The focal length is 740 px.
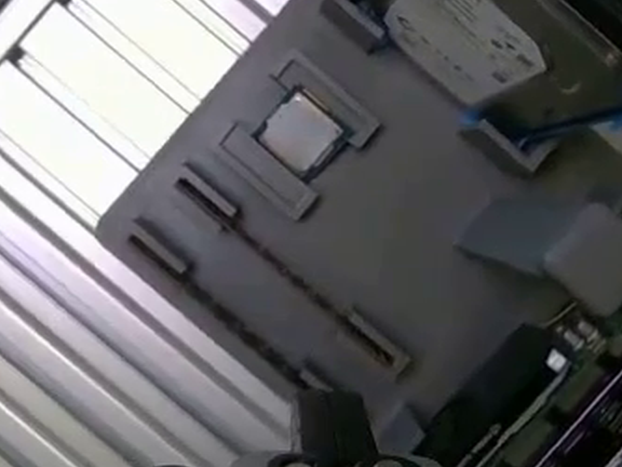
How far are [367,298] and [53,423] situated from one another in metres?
0.174

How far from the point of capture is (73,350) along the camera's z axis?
37.6 cm

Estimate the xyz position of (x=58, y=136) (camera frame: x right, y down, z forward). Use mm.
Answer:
(-129, -49, 367)

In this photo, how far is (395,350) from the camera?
35.9 cm

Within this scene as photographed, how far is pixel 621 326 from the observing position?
30.4 centimetres

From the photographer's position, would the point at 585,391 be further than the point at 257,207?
Yes

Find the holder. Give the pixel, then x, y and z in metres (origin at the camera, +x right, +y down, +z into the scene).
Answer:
[423,216], at (0.056, -0.009, 0.374)

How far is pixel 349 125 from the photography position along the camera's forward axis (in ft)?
1.179

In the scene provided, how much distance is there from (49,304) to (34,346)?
0.023 metres

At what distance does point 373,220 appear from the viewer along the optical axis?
37.2 centimetres

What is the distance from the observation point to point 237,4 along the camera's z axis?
1.204 ft

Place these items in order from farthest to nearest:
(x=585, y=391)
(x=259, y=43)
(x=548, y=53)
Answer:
(x=585, y=391), (x=259, y=43), (x=548, y=53)

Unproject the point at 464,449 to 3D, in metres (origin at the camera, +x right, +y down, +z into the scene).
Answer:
(0.063, 0.089, 0.311)

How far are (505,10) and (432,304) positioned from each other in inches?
6.74

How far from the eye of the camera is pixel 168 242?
36.4 centimetres

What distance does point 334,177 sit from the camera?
1.212ft

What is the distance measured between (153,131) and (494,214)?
17.4 centimetres

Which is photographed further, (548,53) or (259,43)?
(259,43)
